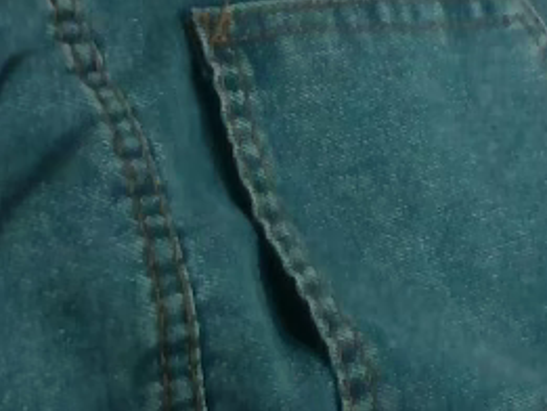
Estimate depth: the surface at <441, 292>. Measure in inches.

11.8in.

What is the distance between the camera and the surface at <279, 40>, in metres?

0.293m.

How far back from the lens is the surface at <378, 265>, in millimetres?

290mm.

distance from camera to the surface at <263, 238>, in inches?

10.7in.

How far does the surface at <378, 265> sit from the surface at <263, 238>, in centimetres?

3.2cm.

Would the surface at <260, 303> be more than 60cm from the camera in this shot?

No.

